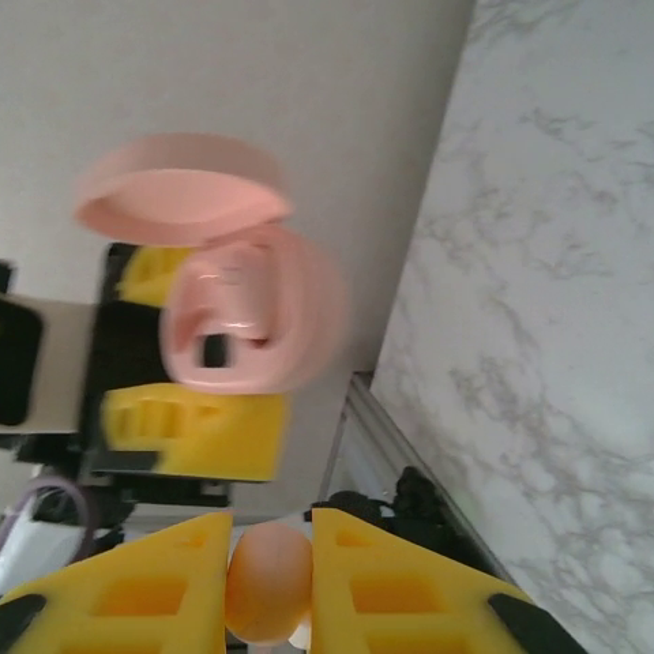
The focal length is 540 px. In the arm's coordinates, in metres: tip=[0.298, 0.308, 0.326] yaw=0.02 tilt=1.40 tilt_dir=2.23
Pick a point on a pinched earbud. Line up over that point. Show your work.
Pinched earbud: at (269, 583)
Spot straight below the gripper: (268, 535)
Gap right in the picture ≈ 0.010 m
Gap up in the picture ≈ -0.008 m
Picture right, in the arm's axes = (cos(yaw), sin(yaw)) = (cos(0.02), sin(0.02)) = (1.000, 0.020)
Picture up, in the arm's axes = (-sin(yaw), cos(yaw)) = (-0.020, 1.000)
Move = gap right × picture right + gap up × picture up = 0.010 × (1.000, 0.020) + (-0.008) × (-0.020, 1.000) = (0.010, -0.008) m
New position = tip + move = (0.298, 0.308) + (0.010, -0.008) = (0.308, 0.300) m
Distance to move = √(0.010² + (-0.008)²) = 0.013 m
Lined up before moving (within 0.02 m)? 0.013 < 0.02, so yes
